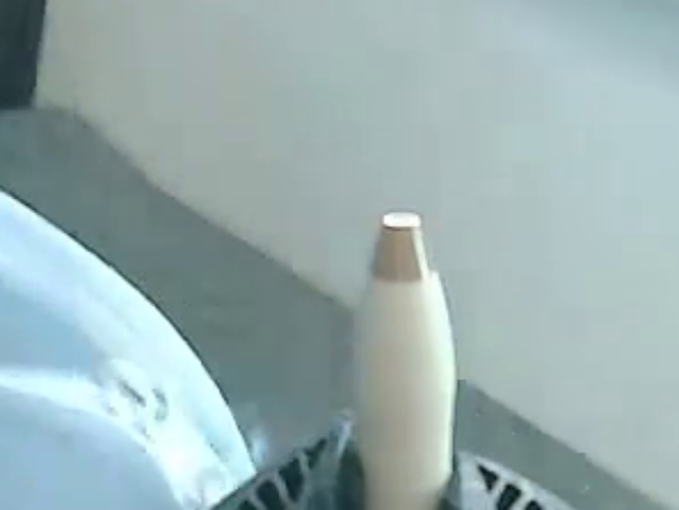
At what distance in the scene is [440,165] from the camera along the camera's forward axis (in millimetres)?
590

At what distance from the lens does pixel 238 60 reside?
68.3 centimetres

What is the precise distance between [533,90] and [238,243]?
0.802 feet

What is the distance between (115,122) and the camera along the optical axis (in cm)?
77.5

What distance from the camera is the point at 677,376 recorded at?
51.4 centimetres

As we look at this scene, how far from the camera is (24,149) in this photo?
74.6cm

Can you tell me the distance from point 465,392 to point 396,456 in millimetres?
473

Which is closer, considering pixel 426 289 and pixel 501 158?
pixel 426 289

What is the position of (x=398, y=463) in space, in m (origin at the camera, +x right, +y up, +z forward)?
(0.007, -0.025, 0.123)

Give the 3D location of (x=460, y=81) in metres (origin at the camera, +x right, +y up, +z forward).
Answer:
(0.067, 0.097, 0.570)

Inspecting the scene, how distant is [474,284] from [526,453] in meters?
0.103

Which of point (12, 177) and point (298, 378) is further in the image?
point (12, 177)

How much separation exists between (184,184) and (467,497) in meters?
0.635

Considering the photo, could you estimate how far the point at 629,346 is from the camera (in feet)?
1.736

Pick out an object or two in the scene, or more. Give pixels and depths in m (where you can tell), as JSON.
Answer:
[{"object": "pouch", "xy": [8, 385]}, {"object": "pen", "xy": [405, 410], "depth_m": 0.121}]

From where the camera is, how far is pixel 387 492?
0.408 feet

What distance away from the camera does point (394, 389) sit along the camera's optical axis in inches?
4.75

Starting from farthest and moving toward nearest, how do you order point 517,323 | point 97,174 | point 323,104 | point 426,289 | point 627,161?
point 97,174 → point 323,104 → point 517,323 → point 627,161 → point 426,289
